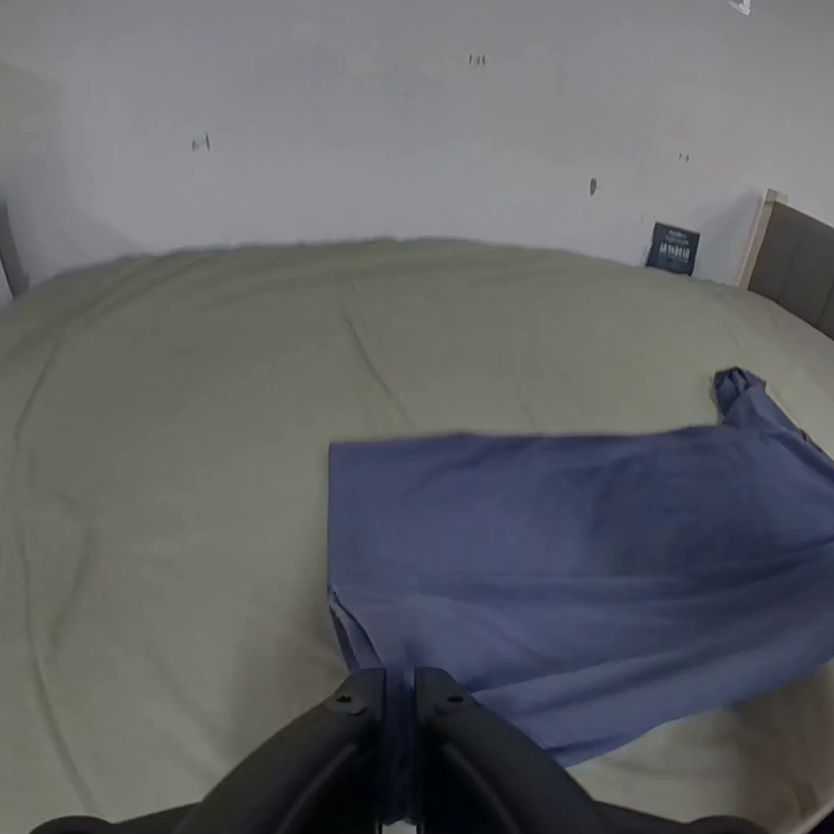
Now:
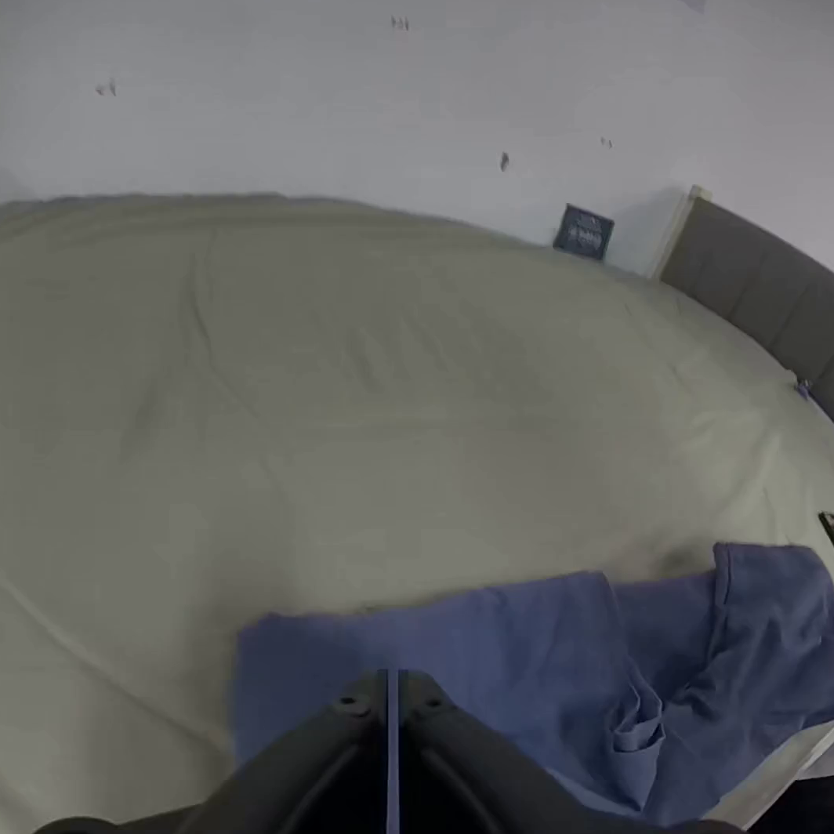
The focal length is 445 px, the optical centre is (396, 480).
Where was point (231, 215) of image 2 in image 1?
[361, 268]
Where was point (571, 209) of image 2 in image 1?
[659, 227]
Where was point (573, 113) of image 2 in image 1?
[650, 132]
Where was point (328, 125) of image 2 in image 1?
[427, 166]
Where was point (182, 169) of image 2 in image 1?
[292, 218]
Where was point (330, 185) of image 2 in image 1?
[435, 224]
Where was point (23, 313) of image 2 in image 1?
[207, 379]
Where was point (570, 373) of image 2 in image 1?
[694, 411]
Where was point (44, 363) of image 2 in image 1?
[256, 432]
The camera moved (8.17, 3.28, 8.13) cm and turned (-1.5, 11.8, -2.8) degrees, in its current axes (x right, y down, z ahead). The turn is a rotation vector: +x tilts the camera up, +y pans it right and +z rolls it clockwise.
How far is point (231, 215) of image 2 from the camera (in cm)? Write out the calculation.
Match in image 1: (361, 268)
Lens distortion: too large to triangulate
Depth ≈ 62.5 cm
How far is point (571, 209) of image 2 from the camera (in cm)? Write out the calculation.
Match in image 1: (659, 227)
Lens distortion: too large to triangulate
Depth ≈ 102.4 cm
